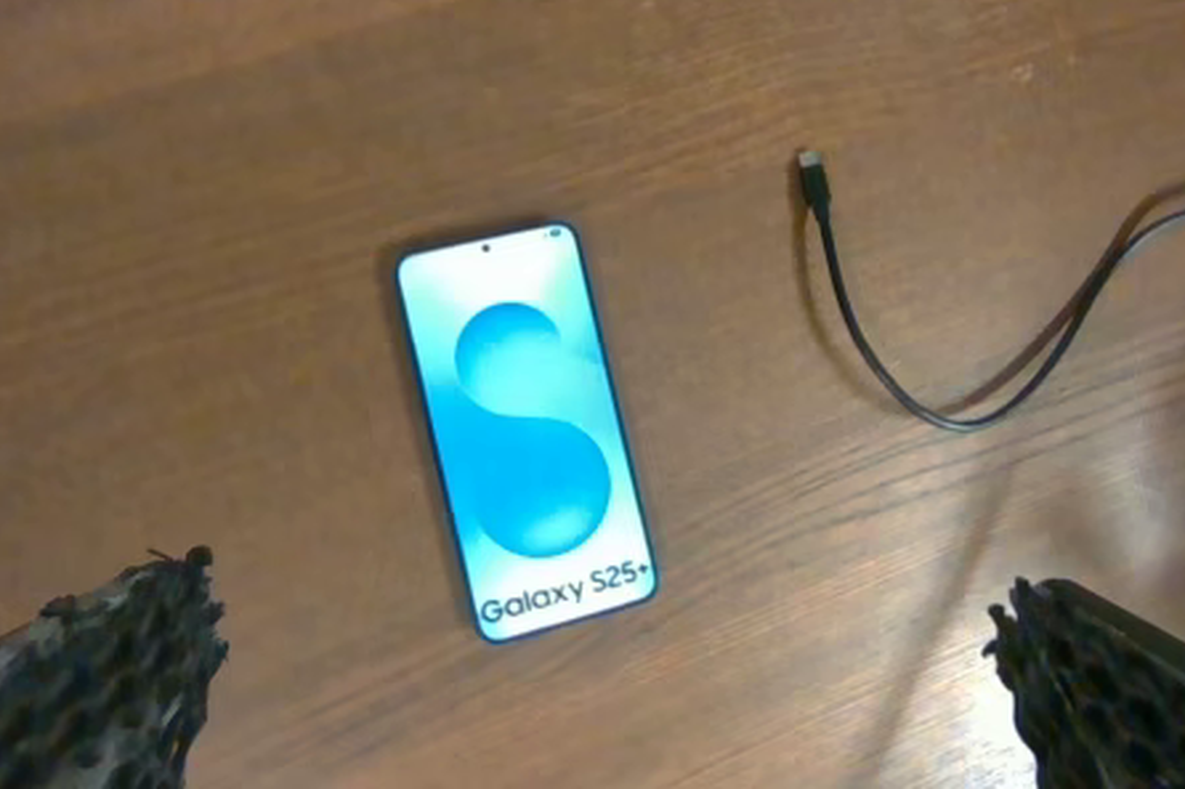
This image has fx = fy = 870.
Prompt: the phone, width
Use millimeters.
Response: 74 mm

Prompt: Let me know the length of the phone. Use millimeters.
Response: 156 mm

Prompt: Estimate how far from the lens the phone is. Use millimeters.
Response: 345 mm

